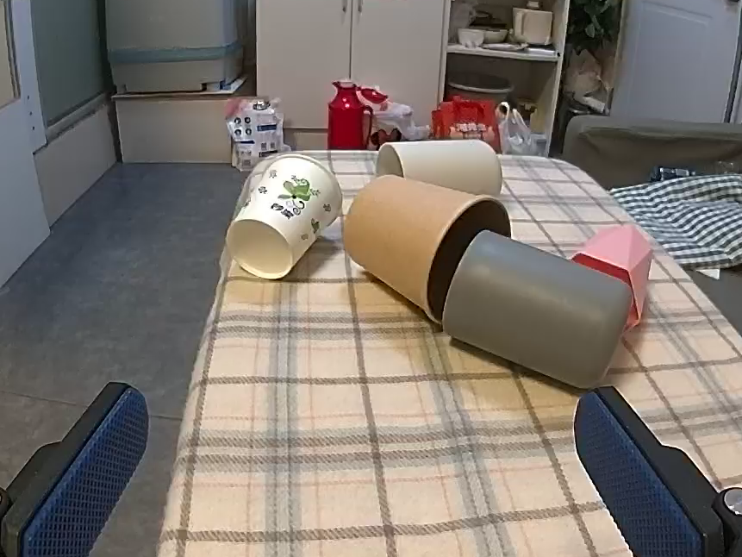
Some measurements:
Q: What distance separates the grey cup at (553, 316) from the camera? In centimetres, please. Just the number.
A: 27.3
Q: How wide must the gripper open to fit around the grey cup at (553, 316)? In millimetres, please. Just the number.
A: 65
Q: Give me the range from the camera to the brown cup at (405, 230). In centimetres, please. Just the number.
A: 33.0
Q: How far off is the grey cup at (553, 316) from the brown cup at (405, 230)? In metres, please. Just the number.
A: 0.107
